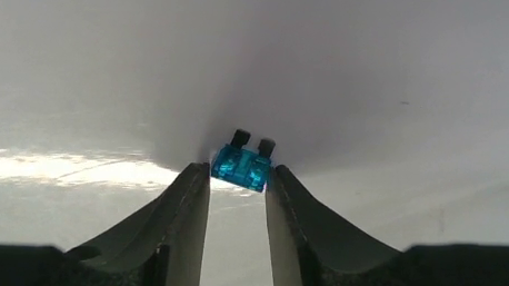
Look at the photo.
how far is the hand from the blue fuse at <240, 167> at the finger tips
I need it in centimetres.
1.2 cm.

